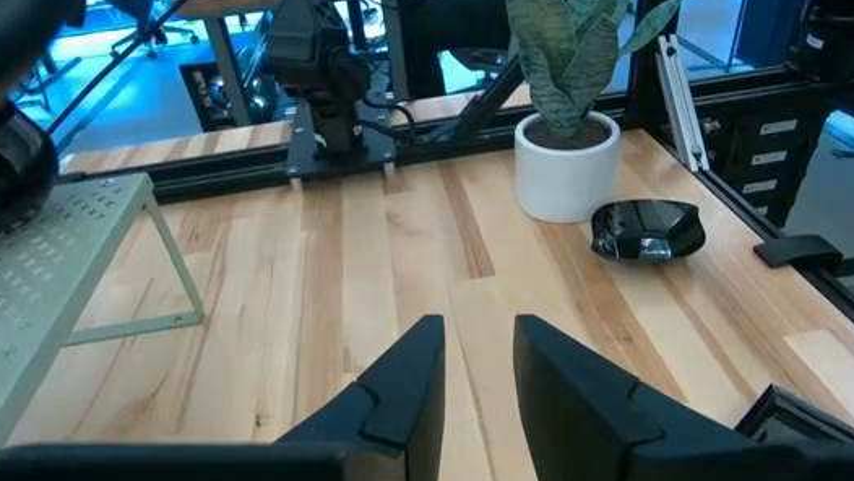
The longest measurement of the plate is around 8.9 centimeters.
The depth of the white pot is 45.8 centimeters.
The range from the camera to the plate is 42.8 centimeters.
